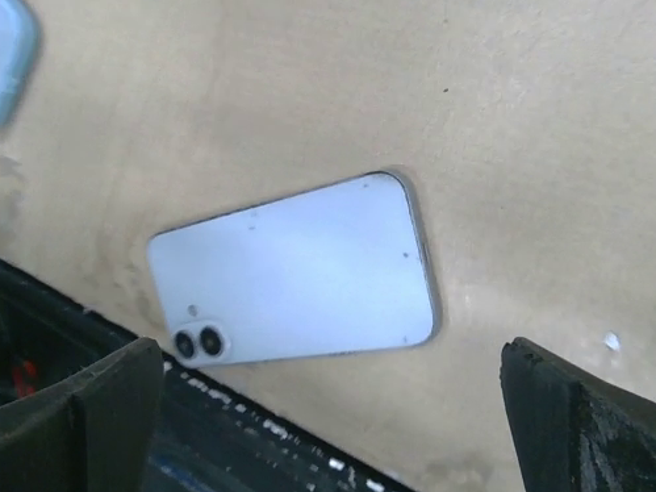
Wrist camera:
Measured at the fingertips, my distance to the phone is 10 cm.
